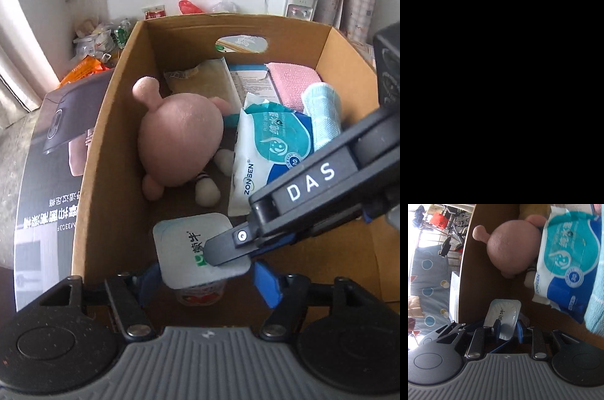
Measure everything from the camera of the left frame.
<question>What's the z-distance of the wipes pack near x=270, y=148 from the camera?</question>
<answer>Depth: 20.2 cm.</answer>
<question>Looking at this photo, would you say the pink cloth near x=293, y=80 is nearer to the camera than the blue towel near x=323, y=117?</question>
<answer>nope</answer>
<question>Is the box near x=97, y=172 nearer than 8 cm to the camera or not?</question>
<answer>nope</answer>
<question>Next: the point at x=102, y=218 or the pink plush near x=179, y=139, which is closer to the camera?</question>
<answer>Closer: the point at x=102, y=218</answer>
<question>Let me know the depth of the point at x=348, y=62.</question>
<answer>The depth is 21.1 cm.</answer>
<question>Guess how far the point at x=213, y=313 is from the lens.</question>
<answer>19.1 cm.</answer>
